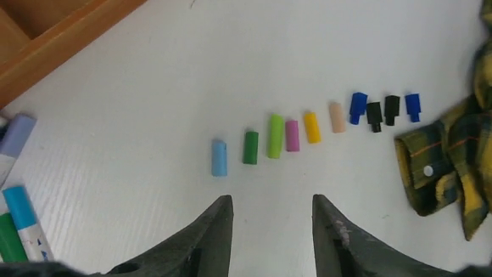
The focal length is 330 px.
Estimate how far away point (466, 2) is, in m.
0.438
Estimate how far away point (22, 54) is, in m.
0.202
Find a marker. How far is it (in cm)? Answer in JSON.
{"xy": [29, 229], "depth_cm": 23.4}
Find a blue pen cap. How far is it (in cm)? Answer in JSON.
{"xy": [19, 206], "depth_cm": 23.3}
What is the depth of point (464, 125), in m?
0.391
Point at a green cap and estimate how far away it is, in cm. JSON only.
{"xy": [12, 251], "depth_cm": 23.0}
